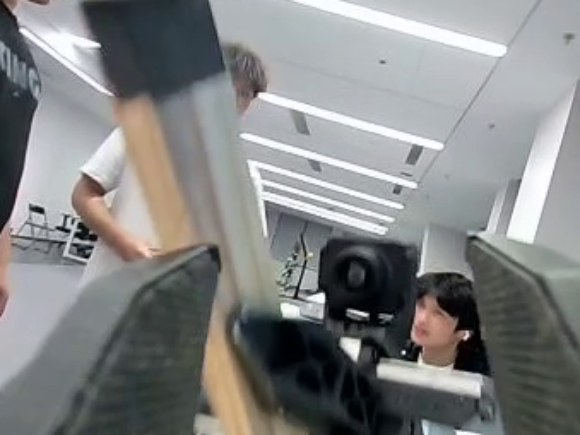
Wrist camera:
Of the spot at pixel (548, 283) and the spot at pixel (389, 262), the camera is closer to the spot at pixel (548, 283).
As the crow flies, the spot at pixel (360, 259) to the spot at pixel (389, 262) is 16 mm.
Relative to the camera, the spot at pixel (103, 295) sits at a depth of 75 mm.
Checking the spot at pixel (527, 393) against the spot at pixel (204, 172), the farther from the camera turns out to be the spot at pixel (204, 172).
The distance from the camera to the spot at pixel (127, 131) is 164 mm.
